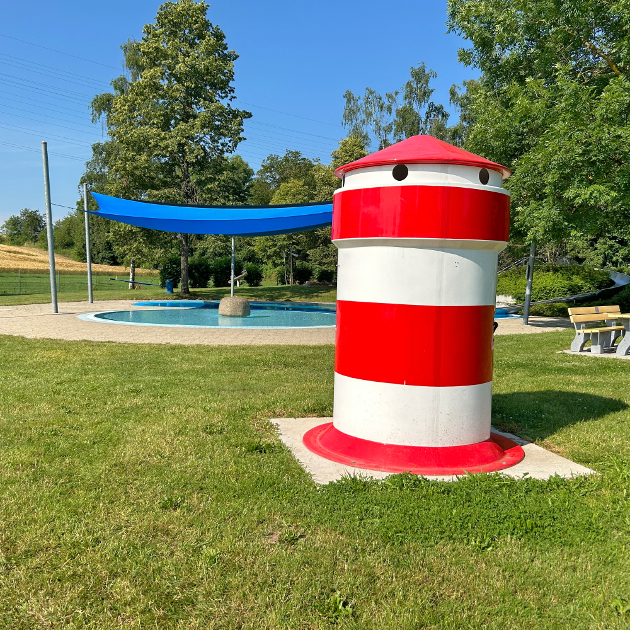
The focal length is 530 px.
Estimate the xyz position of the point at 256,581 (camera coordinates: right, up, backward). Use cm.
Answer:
(-23, -103, -204)

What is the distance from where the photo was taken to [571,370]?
6.85 meters

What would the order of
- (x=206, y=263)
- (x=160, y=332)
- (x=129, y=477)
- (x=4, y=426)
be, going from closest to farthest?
(x=129, y=477)
(x=4, y=426)
(x=160, y=332)
(x=206, y=263)

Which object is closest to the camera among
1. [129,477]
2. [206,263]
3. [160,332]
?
[129,477]

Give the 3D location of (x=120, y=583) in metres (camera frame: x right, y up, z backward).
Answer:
(-0.74, -1.03, -2.02)

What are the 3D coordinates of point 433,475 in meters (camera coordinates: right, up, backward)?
(0.68, -0.93, -3.05)

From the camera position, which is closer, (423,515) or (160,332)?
(423,515)

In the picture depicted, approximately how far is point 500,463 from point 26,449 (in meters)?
3.02

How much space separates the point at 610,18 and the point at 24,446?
13.4 m

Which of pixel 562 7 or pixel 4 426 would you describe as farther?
pixel 562 7

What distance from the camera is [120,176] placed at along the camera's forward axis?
21.8 meters

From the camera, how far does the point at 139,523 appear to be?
2.46 metres

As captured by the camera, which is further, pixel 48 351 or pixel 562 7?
pixel 562 7

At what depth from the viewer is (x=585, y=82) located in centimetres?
1135

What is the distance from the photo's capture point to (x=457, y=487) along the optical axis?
284 centimetres

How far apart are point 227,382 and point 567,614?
4.27 meters

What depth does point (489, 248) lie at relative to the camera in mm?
3268

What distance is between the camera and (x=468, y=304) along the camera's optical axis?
126 inches

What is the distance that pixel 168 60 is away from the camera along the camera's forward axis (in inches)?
865

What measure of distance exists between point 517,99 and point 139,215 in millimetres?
9669

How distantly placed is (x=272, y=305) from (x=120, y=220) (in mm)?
7469

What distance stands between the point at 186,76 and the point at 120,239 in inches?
287

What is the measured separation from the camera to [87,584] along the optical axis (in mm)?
2010
